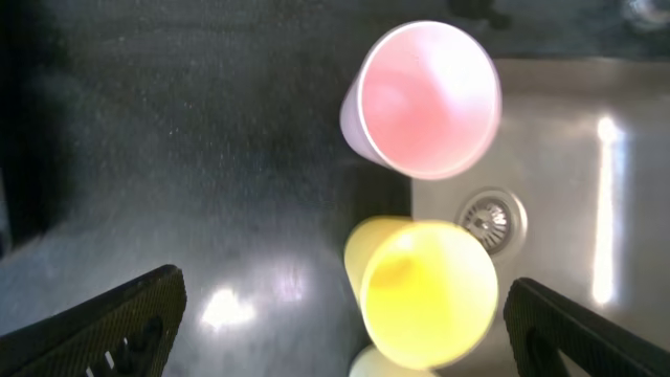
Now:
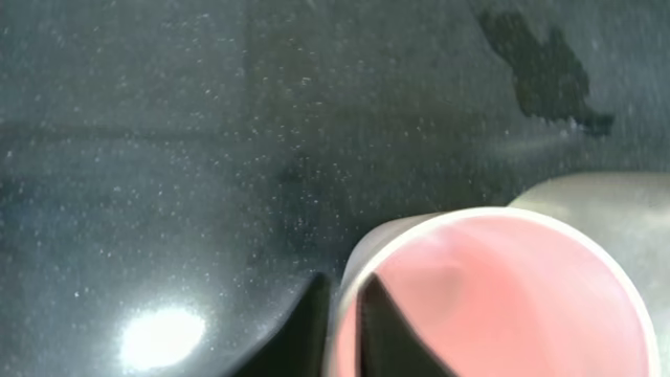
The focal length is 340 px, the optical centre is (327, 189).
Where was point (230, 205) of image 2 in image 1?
[267, 74]
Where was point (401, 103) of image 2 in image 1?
[373, 6]
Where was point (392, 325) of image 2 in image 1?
on the gripper
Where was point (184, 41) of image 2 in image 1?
out of view
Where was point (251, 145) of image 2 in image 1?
[278, 34]
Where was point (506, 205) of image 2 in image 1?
hidden
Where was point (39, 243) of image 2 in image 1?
[146, 98]
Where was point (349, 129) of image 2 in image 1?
[340, 24]
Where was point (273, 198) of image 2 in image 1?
[294, 70]
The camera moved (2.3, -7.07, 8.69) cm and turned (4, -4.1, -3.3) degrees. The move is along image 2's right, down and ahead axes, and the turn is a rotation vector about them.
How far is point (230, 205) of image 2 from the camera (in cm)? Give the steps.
Same point in image 1: (267, 74)
Lens distortion: small
With the camera's turn undone = (267, 74) rotated by (-4, 4.1, 3.3) degrees = (299, 98)
Shift in y = 98 - 205 = -107 px
Pixels from centre = 98 - 189 = -91 px
Depth = (focal length · move down - pixels from centre · move ahead) / shift = (340 · (-7.07) - (-91) · 8.69) / (-107) = (-2403.8 - (-790.79)) / (-107) = -1613.01 / (-107) = 15.1 cm
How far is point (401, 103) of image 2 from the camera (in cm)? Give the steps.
Same point in image 1: (373, 6)
Lens distortion: small
With the camera's turn undone = (373, 6) rotated by (-4, 4.1, 3.3) degrees = (406, 37)
Shift in y = 37 - 103 = -66 px
Pixels from centre = 37 - 189 = -152 px
Depth = (focal length · move down - pixels from centre · move ahead) / shift = (340 · (-7.07) - (-152) · 8.69) / (-66) = (-2403.8 - (-1320.88)) / (-66) = -1082.92 / (-66) = 16.4 cm
